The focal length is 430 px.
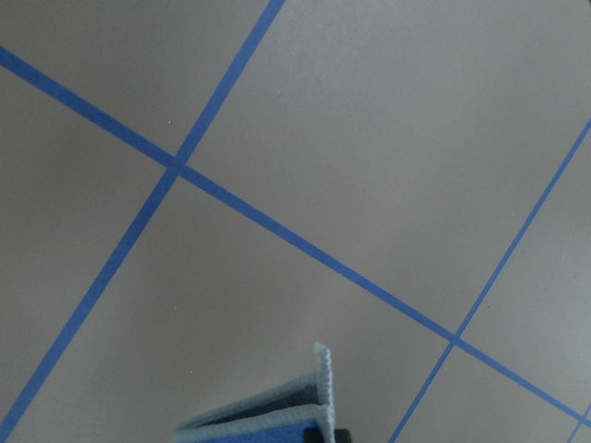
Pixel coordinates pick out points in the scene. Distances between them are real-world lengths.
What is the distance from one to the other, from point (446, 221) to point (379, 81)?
0.17m

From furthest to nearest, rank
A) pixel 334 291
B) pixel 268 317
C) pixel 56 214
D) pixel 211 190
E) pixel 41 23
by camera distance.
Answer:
pixel 334 291
pixel 268 317
pixel 211 190
pixel 56 214
pixel 41 23

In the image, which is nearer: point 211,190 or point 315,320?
point 211,190

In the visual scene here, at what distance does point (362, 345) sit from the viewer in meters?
0.46

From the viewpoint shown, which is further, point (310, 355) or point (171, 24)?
point (310, 355)

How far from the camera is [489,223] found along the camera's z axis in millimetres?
501

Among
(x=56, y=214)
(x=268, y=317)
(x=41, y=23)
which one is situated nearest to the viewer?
(x=41, y=23)

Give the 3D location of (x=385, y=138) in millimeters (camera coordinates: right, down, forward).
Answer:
(85, -81, 408)

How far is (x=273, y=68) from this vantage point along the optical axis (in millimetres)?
345

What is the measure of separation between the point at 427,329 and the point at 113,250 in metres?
0.35

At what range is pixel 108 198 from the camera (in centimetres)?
31.6

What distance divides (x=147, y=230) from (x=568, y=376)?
0.68m

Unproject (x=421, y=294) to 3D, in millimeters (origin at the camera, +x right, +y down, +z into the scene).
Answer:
(141, 79, 482)

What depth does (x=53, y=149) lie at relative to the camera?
0.960 feet

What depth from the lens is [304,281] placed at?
409 mm

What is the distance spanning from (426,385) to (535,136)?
12.71 inches

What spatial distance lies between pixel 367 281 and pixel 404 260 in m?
0.05

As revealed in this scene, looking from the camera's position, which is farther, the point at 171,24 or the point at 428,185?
the point at 428,185

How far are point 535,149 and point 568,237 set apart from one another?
0.503 feet

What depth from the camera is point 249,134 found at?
1.148ft

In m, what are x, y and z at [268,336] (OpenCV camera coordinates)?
(-0.026, 0.106, 0.407)

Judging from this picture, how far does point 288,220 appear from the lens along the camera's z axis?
1.265ft

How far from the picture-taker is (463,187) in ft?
1.54
